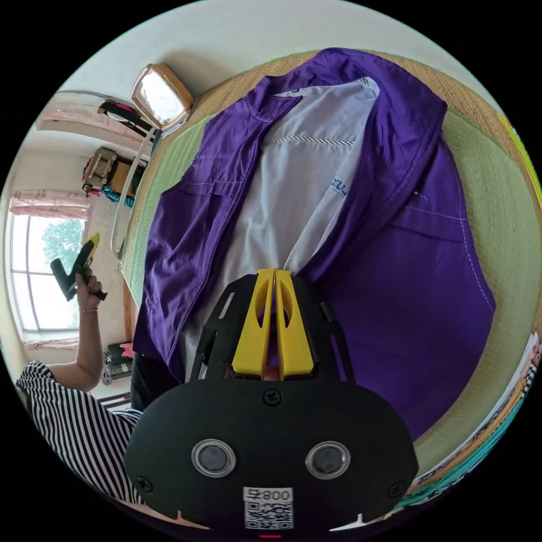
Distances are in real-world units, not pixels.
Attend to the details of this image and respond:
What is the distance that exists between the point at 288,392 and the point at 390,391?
13.3 centimetres

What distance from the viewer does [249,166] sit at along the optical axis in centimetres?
17.9

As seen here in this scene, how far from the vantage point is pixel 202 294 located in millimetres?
204

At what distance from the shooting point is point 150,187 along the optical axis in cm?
43.9

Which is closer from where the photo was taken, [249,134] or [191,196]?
[249,134]

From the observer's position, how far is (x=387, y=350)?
0.10 m

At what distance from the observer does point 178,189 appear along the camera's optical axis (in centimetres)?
25.1

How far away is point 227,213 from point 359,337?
0.20 meters

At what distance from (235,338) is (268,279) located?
49 millimetres

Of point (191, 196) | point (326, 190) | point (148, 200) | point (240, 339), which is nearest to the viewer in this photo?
point (240, 339)

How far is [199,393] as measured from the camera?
43 mm

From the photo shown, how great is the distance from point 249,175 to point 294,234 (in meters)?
0.10

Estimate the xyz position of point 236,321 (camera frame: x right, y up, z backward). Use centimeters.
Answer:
(-1.9, -2.4, -7.7)

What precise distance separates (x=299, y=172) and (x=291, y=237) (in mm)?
76

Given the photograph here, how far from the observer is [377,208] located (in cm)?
11.1

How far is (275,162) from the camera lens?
16.5cm

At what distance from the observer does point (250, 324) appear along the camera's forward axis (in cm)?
7.7

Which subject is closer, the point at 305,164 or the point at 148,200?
the point at 305,164

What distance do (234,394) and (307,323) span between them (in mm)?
48

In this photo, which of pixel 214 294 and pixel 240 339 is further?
pixel 214 294

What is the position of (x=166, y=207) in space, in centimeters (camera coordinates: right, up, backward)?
(-20.2, 12.7, -24.3)

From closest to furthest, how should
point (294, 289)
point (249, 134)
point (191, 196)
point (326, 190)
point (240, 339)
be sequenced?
point (240, 339), point (294, 289), point (326, 190), point (249, 134), point (191, 196)

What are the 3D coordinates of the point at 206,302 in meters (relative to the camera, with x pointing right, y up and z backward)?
(-0.092, -0.038, -0.204)
